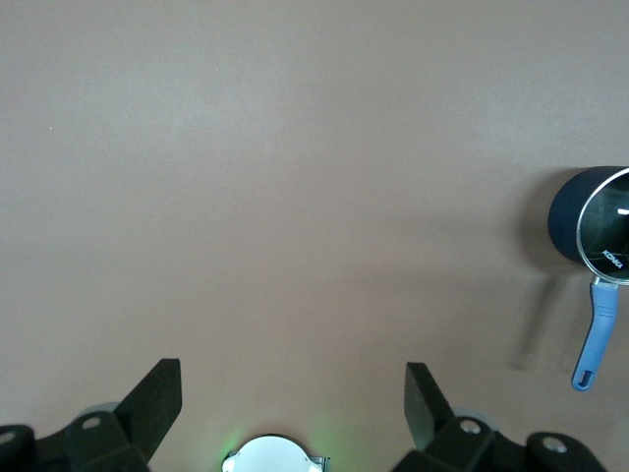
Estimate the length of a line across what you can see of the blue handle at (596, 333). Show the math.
Physical size ≈ 16.8 cm
Opposite edges: (585, 391), (607, 282)
Apparent size = √((607 − 585)² + (391 − 282)²) = 111 px
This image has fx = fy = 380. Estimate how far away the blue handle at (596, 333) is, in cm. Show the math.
Distance = focal length × physical size / apparent size = 380 × 16.8 / 111 = 57.5 cm
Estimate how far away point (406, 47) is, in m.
0.565
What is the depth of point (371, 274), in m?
0.642
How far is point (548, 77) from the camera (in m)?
0.569
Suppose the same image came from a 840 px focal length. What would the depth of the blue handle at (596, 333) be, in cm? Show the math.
Distance = focal length × physical size / apparent size = 840 × 16.8 / 111 = 127.1 cm
